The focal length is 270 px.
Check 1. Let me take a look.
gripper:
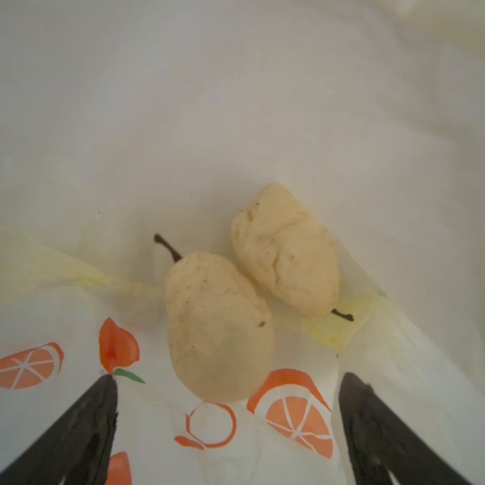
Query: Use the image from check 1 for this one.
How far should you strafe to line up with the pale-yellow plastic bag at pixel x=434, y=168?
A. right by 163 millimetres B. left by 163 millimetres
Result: A
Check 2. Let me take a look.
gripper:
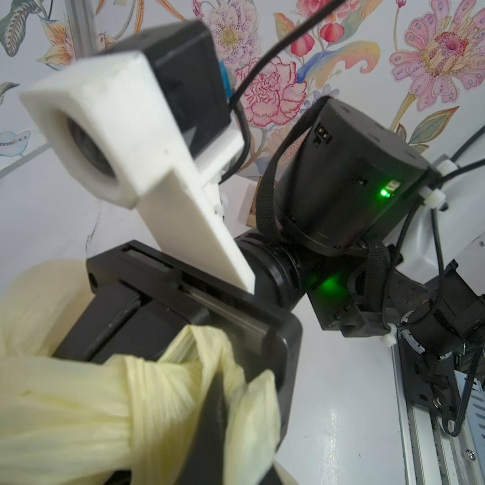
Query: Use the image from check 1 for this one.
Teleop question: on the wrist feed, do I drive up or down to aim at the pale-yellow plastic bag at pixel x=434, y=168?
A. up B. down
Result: A
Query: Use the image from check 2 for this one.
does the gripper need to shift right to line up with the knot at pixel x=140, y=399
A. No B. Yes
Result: A
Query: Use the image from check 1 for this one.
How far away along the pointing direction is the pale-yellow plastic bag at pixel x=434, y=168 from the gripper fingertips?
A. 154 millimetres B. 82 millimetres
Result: A
